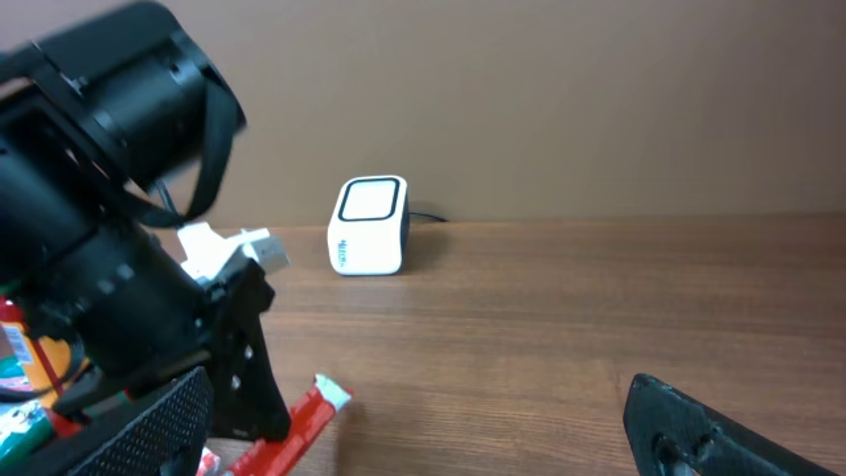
Prompt: Would you need to slide right to line up with the white barcode scanner @ [368, 225]? Write 1 for yes and 0 for no.
Response: 0

Prompt: How far does the arm still need to advance before the fingertips are even with the white barcode scanner @ [368, 225]?
Response: 39.7 cm.

